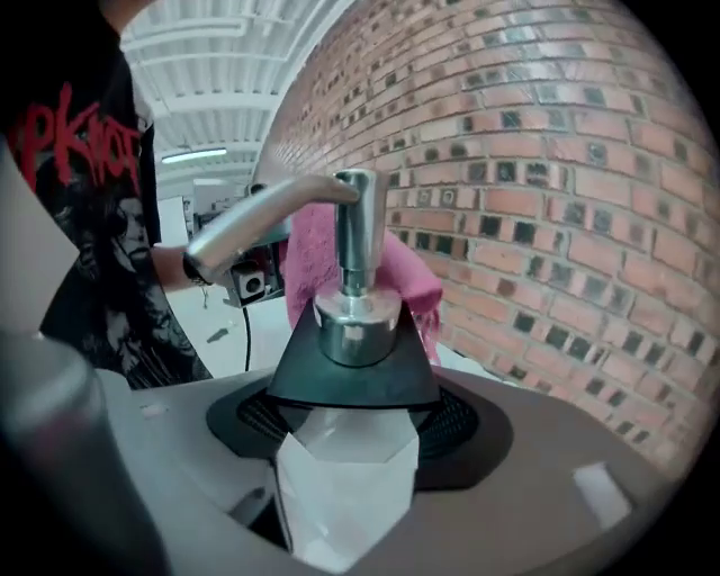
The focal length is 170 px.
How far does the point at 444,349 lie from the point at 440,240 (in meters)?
0.333

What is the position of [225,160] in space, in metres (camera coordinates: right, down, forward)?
(-3.253, -3.040, 3.025)

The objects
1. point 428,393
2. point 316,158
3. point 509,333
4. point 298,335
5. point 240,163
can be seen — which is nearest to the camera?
point 428,393

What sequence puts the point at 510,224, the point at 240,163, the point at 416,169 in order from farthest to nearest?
the point at 240,163, the point at 416,169, the point at 510,224

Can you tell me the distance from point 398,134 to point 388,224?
0.995 feet

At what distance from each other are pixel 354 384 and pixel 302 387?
2.2cm

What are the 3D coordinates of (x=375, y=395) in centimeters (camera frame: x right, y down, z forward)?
(0.8, 4.6, 6.2)

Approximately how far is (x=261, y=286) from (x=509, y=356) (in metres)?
0.544

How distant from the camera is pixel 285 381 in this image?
0.205ft

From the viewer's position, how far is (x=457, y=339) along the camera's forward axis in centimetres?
44.6

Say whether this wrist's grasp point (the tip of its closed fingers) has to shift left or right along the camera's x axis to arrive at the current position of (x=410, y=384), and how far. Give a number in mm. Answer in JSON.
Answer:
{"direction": "right", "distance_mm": 30}

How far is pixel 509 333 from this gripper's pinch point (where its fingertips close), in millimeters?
437

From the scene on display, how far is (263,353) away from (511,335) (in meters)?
0.710

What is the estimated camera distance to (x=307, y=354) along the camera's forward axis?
2.93 inches

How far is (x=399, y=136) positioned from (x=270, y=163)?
2.389m

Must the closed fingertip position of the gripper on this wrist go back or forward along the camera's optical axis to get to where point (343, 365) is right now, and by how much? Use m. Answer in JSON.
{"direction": "back", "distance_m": 0.035}

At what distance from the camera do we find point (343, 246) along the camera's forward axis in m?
0.061

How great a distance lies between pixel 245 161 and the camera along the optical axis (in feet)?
10.965

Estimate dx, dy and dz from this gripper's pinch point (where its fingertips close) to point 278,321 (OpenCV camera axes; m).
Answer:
(-0.314, 0.105, 0.545)

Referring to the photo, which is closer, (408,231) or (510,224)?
(510,224)

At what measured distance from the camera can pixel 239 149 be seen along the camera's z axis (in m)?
2.829

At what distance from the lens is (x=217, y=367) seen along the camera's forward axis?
41.3cm

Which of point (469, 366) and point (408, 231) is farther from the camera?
point (408, 231)

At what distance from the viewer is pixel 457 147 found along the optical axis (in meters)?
0.316

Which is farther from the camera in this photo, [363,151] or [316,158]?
[316,158]

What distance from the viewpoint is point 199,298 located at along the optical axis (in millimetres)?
761

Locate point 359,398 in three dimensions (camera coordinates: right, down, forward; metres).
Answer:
(0.001, 0.047, 0.061)
